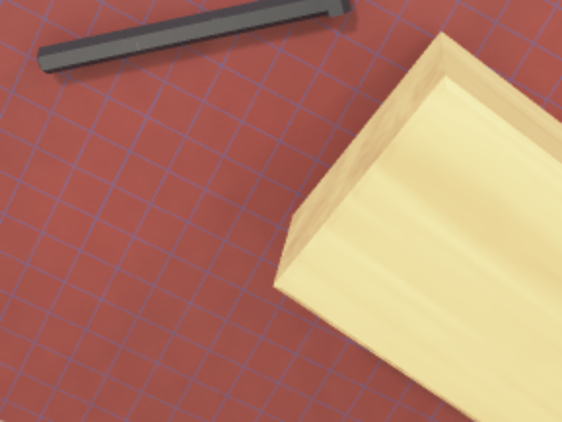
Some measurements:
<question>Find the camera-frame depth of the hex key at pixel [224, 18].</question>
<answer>20.2 centimeters</answer>
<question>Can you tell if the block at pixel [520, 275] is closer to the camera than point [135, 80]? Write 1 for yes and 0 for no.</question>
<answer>1</answer>
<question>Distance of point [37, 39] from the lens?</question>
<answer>21.4 centimeters</answer>
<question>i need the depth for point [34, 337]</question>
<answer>24.3 centimeters</answer>
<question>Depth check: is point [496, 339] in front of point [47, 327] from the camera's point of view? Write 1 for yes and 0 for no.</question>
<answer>1</answer>
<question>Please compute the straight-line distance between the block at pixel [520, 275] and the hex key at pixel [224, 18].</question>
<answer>7.6 centimeters</answer>
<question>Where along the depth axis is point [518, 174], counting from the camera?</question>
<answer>17.6 centimeters</answer>
